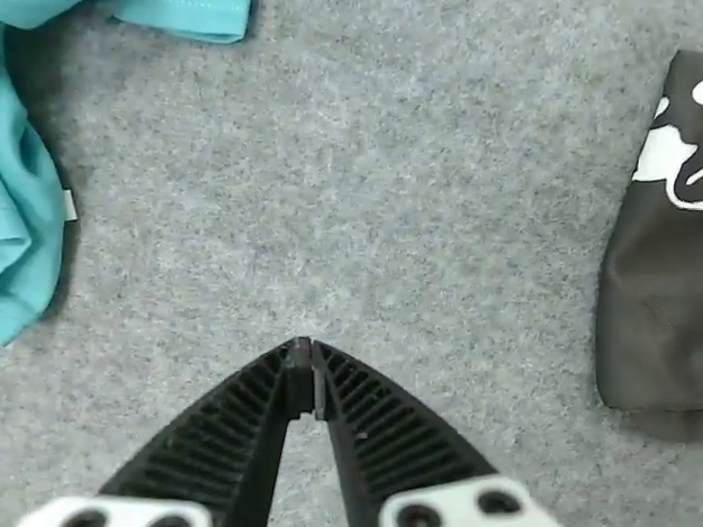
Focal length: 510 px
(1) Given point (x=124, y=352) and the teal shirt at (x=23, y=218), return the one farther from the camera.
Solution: point (x=124, y=352)
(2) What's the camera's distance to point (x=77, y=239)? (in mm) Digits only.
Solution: 228
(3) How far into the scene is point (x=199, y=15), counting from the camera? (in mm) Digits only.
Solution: 202
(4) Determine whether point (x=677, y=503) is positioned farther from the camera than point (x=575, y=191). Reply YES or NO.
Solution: YES
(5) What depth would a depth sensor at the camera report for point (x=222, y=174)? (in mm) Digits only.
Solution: 223
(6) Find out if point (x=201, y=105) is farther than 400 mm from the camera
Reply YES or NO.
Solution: NO
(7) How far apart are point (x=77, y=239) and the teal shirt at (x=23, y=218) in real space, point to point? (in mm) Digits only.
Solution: 26
